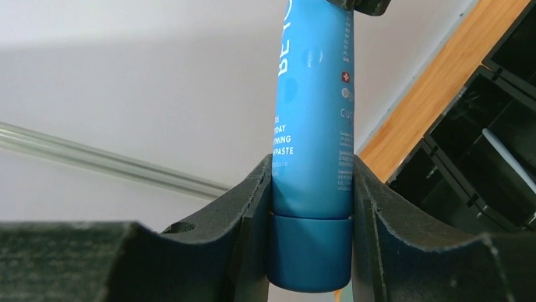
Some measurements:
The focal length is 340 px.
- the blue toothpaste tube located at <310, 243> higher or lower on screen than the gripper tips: lower
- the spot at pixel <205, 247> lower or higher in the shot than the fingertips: lower
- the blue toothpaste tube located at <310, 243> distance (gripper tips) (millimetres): 51
